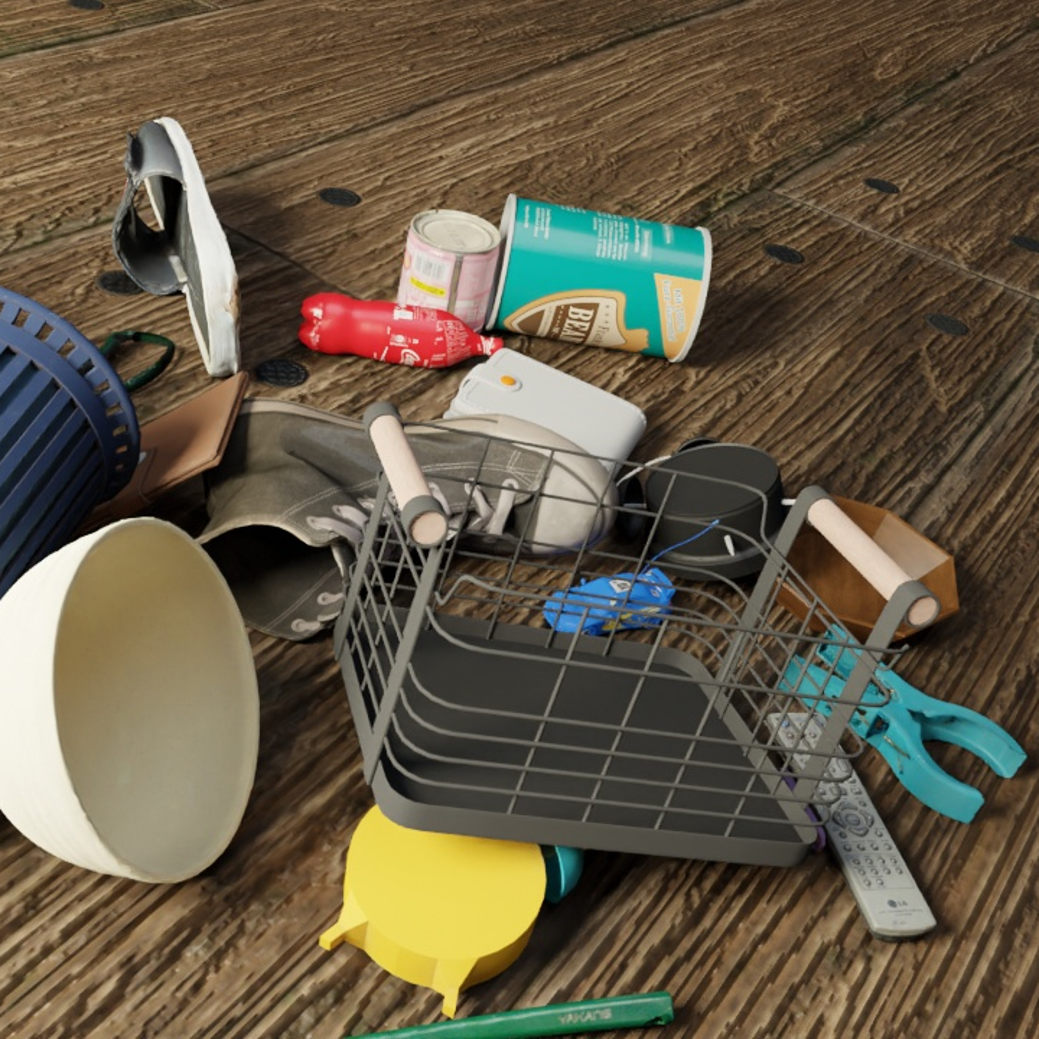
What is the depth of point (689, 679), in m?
0.54
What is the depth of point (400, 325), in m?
0.90
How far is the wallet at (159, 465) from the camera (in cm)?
72.7
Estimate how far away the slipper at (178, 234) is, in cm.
91.9
